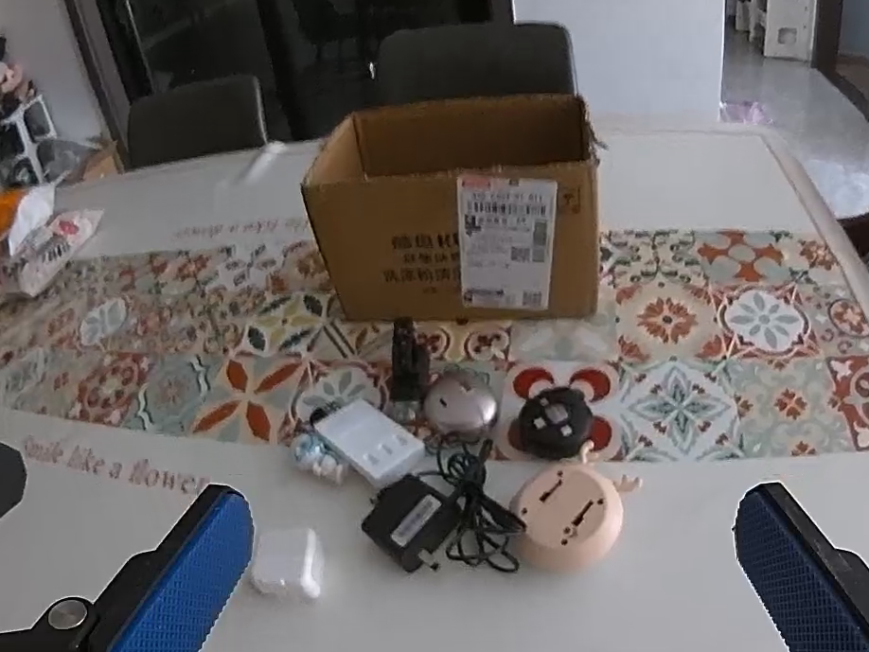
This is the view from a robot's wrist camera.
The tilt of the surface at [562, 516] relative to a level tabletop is 6 degrees.
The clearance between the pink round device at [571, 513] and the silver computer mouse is 6.7 cm.
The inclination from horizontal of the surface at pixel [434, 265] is 88 degrees.
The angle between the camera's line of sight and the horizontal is 42 degrees.
